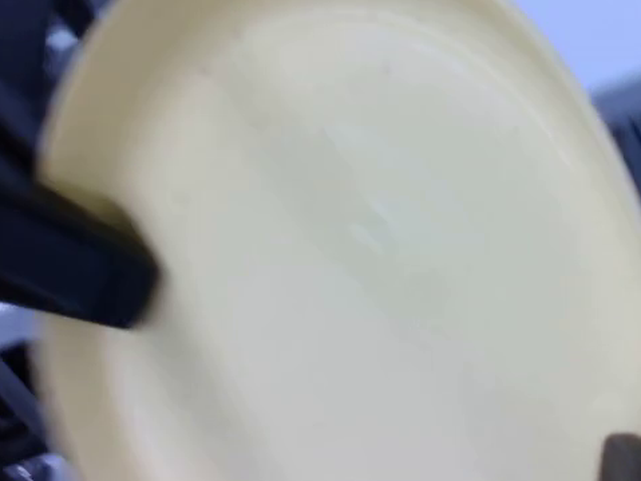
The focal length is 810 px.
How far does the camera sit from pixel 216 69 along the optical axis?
18.2cm

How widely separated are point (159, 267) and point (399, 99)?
0.274 feet

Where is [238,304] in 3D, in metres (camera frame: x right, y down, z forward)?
(-0.019, 0.015, 0.192)

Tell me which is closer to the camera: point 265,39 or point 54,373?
point 265,39

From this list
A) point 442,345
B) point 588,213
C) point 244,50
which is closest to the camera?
point 588,213

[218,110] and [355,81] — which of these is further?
[218,110]

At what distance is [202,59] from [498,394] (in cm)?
9.7

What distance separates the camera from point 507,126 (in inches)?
5.46

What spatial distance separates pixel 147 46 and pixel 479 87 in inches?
3.14

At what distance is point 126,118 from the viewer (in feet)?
0.65

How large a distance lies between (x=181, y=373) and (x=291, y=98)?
78mm

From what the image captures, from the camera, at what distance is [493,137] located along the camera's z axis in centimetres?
14.0

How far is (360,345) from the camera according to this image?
168 millimetres

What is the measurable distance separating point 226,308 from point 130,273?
3.1 centimetres

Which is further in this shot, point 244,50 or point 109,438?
point 109,438

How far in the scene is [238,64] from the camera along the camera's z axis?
0.584 feet

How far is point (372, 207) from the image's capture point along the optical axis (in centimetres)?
16.2

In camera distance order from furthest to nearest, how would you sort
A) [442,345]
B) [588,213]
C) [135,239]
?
[135,239] → [442,345] → [588,213]

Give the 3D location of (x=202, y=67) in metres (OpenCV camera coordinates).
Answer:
(-0.026, -0.038, 0.184)

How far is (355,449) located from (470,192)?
6.2cm

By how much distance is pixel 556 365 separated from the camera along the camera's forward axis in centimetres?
13.5

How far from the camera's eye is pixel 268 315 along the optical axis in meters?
0.19

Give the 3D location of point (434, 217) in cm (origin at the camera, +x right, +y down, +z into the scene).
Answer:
(2.1, -0.4, 15.2)
